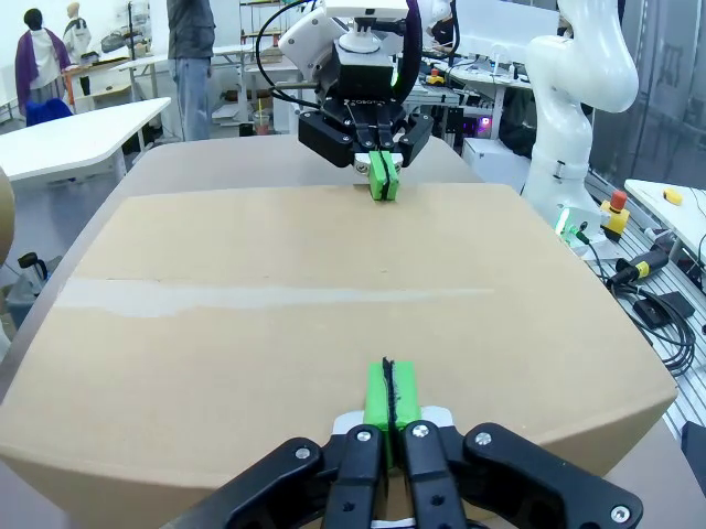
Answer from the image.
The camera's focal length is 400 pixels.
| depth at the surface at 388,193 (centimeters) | 30.4 |
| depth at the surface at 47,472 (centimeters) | 11.6 |
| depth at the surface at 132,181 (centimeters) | 57.4 |
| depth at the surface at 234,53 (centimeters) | 248.6 |
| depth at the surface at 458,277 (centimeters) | 22.6 |
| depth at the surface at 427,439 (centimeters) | 9.6 |
